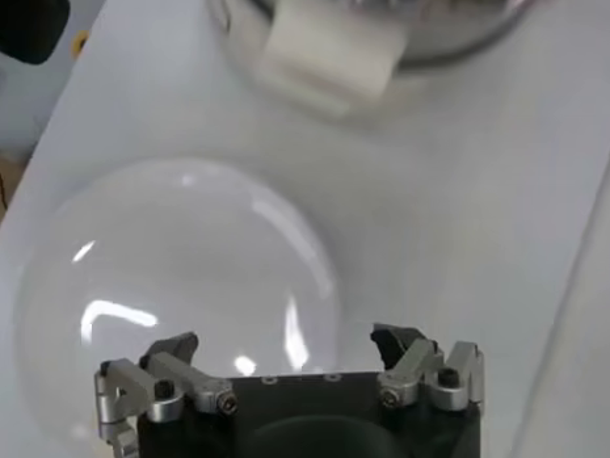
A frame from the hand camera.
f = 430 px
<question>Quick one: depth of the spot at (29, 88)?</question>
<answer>Somewhere near 85.8 centimetres.</answer>
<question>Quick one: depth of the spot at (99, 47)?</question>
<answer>Somewhere near 42.3 centimetres.</answer>
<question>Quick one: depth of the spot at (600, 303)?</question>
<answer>Somewhere near 52.9 centimetres.</answer>
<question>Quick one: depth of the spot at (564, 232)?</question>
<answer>Somewhere near 53.4 centimetres.</answer>
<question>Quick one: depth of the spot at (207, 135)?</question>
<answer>Somewhere near 44.6 centimetres.</answer>
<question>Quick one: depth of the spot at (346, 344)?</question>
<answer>Somewhere near 46.6 centimetres.</answer>
